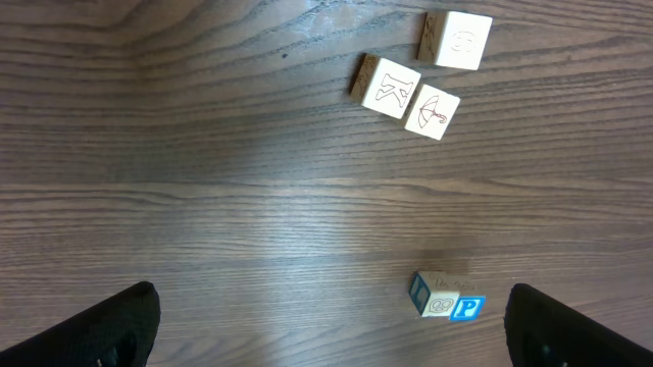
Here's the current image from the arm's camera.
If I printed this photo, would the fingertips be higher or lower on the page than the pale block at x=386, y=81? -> Lower.
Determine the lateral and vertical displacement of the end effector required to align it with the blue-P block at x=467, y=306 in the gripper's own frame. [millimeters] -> Right by 130 millimeters / down by 164 millimeters.
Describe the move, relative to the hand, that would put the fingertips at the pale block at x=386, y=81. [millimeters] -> Right by 35 millimeters / up by 41 millimeters / forward by 134 millimeters.
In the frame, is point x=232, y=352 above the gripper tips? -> No.
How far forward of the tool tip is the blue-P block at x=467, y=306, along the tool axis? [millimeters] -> 154 millimeters.
